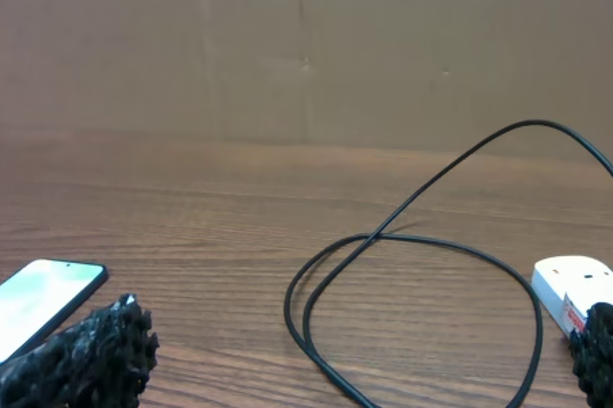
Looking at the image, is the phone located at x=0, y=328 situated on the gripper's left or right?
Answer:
Left.
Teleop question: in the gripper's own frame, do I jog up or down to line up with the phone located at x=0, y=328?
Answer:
Down.
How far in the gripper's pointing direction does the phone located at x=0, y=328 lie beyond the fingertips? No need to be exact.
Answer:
7 inches.
